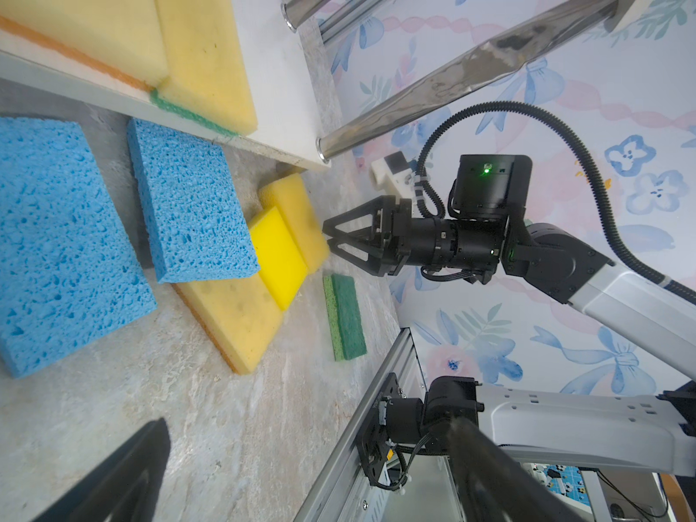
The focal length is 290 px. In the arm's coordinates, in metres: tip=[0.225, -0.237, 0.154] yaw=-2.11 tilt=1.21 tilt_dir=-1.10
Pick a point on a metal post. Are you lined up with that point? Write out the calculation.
Metal post: at (525, 42)
Where the gripper would land if it went straight down: (99, 432)
Offset right in the image ≈ 0.146 m
Offset up in the image ≈ 0.281 m
Image right, in the arm's axes = (cos(yaw), sin(yaw)) = (cos(-2.11), sin(-2.11)) = (-0.513, -0.858)
Image up, in the arm's axes = (-sin(yaw), cos(yaw)) = (0.858, -0.513)
Move = offset right * image right + offset up * image up = 0.146 * (-0.513, -0.858) + 0.281 * (0.858, -0.513) = (0.166, -0.269) m
Goal = tip + move = (0.225, -0.237) + (0.166, -0.269) = (0.391, -0.506) m
Distance to move = sqrt(0.166^2 + (-0.269)^2) = 0.316 m
Lined up (within 0.02 m)? 0.316 >= 0.02, so no
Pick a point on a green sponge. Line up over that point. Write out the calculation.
Green sponge: at (345, 321)
Where the gripper would land if it went straight down: (99, 432)
Offset right in the image ≈ 0.280 m
Offset up in the image ≈ 0.123 m
Image right, in the arm's axes = (cos(yaw), sin(yaw)) = (cos(-2.11), sin(-2.11)) = (-0.513, -0.858)
Image up, in the arm's axes = (-sin(yaw), cos(yaw)) = (0.858, -0.513)
Move = offset right * image right + offset up * image up = 0.280 * (-0.513, -0.858) + 0.123 * (0.858, -0.513) = (-0.038, -0.303) m
Goal = tip + move = (0.225, -0.237) + (-0.038, -0.303) = (0.187, -0.540) m
Distance to move = sqrt((-0.038)^2 + (-0.303)^2) = 0.305 m
Already lined up (within 0.02 m)? 0.305 >= 0.02, so no
